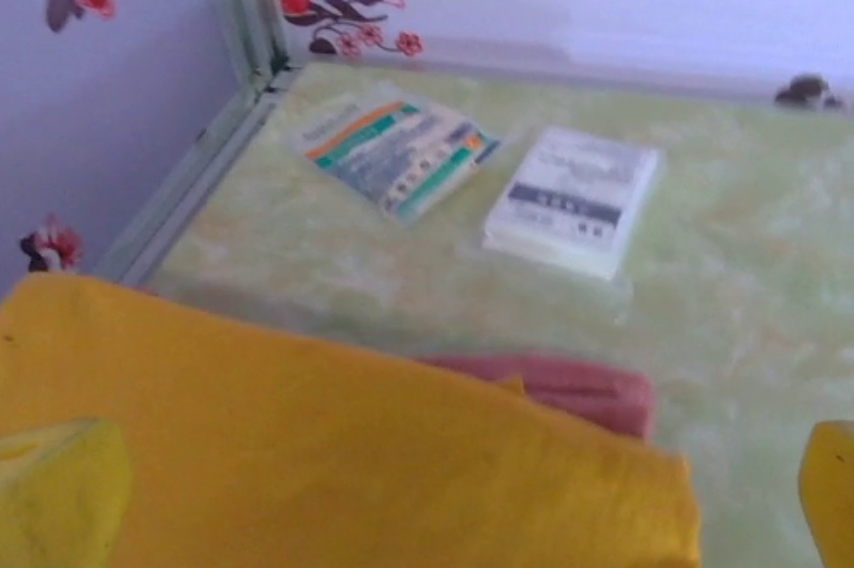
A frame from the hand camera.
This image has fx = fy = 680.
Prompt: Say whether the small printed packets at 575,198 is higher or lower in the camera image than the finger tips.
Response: higher

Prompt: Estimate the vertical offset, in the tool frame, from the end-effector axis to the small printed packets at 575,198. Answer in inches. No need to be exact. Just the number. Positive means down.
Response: 4

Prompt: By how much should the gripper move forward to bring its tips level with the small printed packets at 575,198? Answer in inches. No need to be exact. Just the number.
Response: 9

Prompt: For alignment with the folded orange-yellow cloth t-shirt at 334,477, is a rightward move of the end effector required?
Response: no

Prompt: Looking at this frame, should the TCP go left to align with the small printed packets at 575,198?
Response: no

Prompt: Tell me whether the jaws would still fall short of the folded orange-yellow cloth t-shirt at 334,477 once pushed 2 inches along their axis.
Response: yes

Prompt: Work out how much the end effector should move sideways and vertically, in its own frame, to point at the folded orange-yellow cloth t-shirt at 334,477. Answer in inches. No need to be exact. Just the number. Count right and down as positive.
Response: -2, 4

